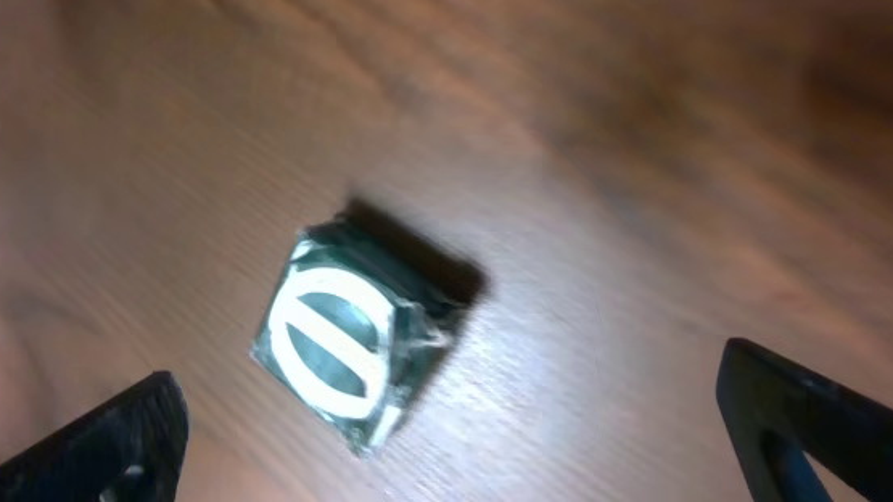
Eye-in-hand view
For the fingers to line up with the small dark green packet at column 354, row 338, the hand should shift 27 millimetres left.
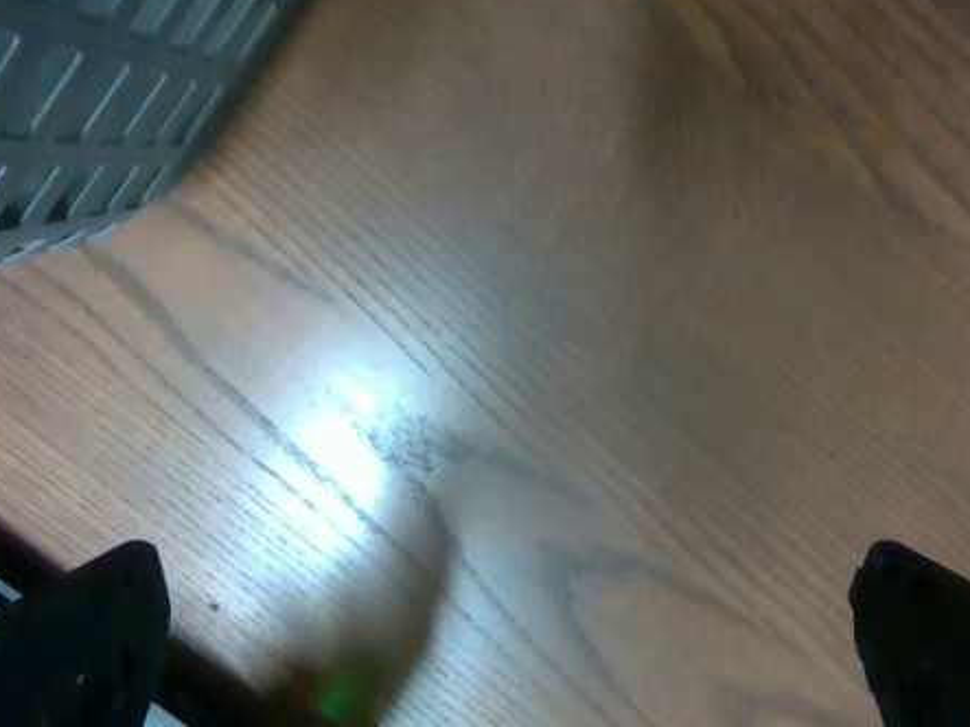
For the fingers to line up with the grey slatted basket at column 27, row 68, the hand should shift 112 millimetres left.
